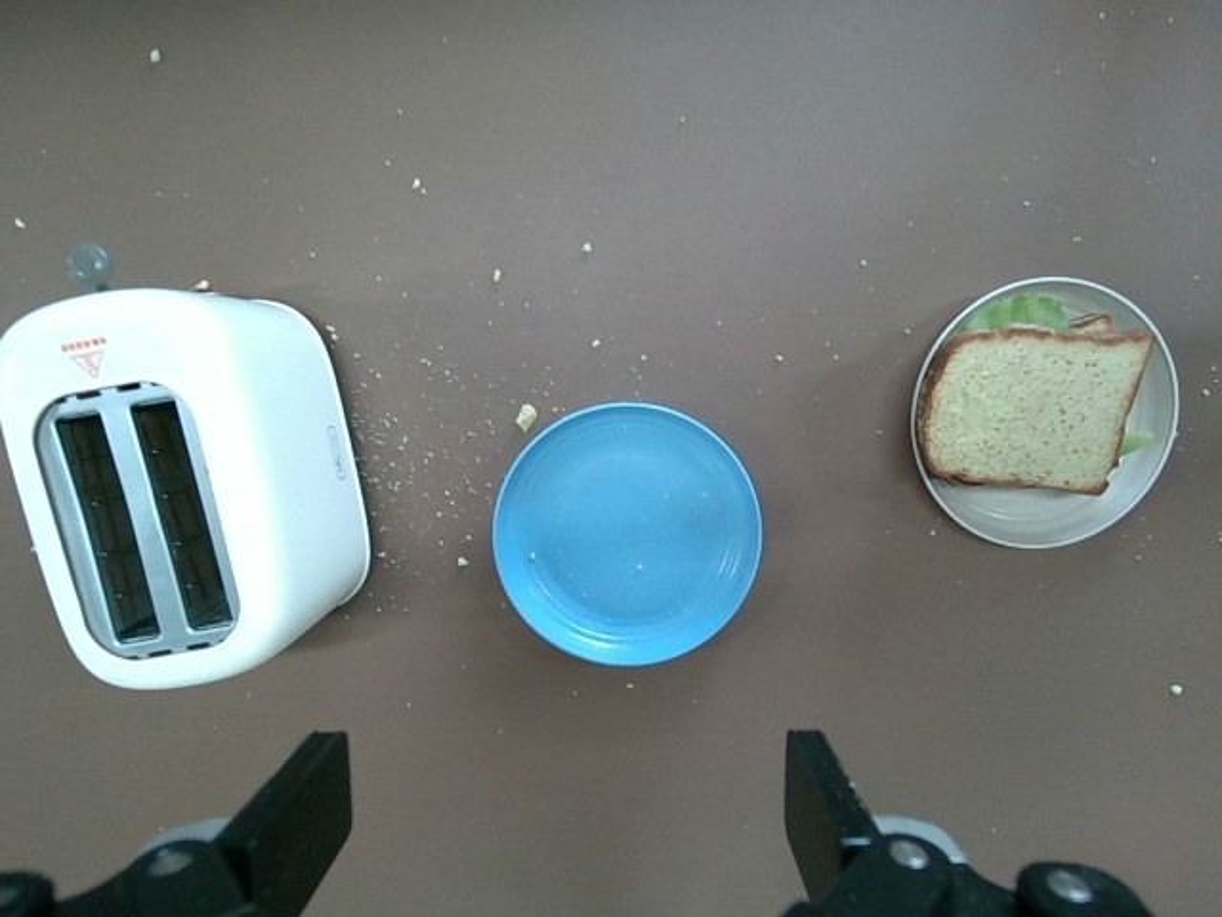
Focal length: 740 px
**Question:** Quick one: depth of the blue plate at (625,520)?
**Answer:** The blue plate at (625,520) sits about 561 millimeters away.

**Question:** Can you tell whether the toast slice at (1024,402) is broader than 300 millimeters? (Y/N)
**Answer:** N

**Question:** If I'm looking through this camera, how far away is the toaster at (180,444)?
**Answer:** That's 410 millimeters.

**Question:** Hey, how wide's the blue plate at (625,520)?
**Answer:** That'd be about 197 millimeters.

